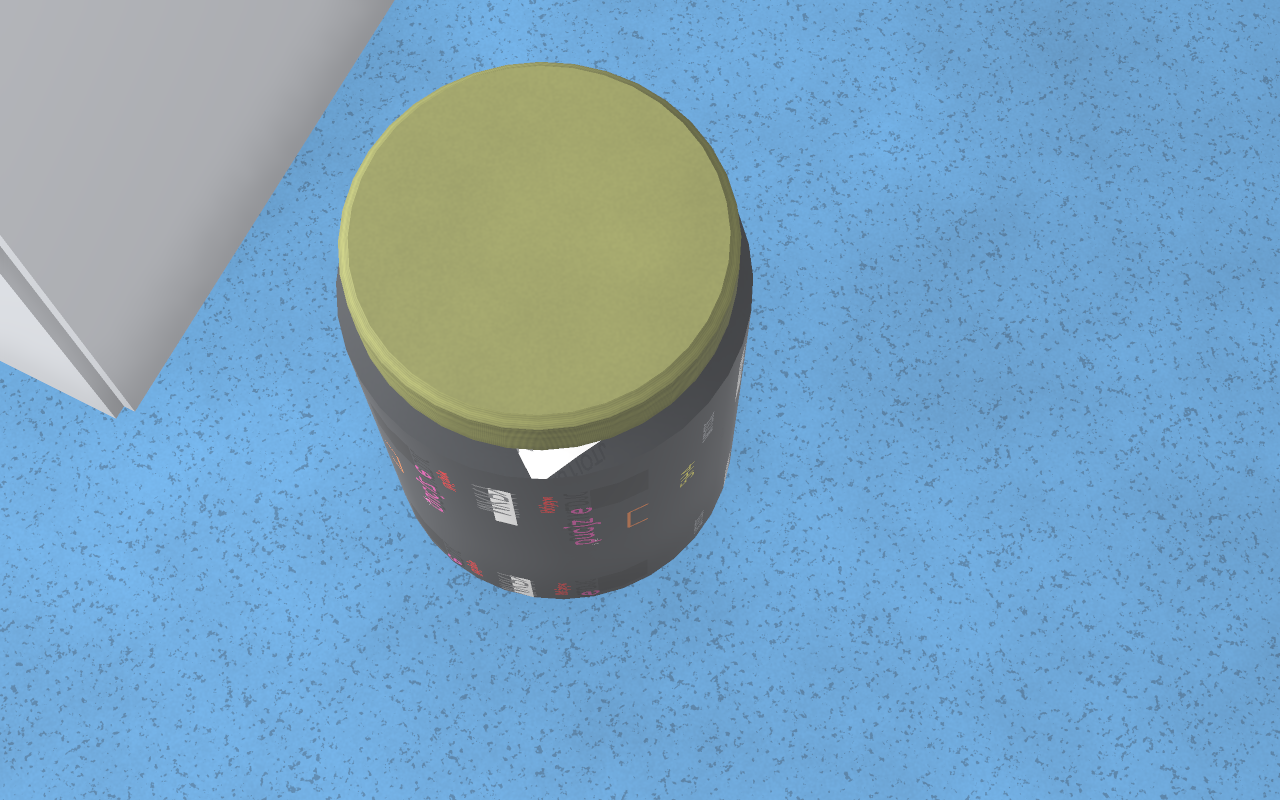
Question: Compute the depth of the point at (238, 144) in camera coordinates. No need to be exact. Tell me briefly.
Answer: I'd estimate 0.43 metres.

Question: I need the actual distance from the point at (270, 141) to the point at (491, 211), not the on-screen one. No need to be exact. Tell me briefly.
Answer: That's roughly 0.13 metres.

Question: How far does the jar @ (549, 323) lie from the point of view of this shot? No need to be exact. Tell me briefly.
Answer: The depth is 0.32 metres.

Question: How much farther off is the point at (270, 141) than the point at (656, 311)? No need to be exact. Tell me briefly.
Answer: About 0.12 metres.

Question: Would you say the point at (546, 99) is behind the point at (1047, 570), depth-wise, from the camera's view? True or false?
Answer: False.

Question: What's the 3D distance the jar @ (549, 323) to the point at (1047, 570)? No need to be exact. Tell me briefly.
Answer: 0.16 metres

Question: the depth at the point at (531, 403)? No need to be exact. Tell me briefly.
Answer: Depth: 0.32 metres.

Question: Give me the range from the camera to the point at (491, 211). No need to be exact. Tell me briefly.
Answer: It's roughly 0.33 metres from the lens.

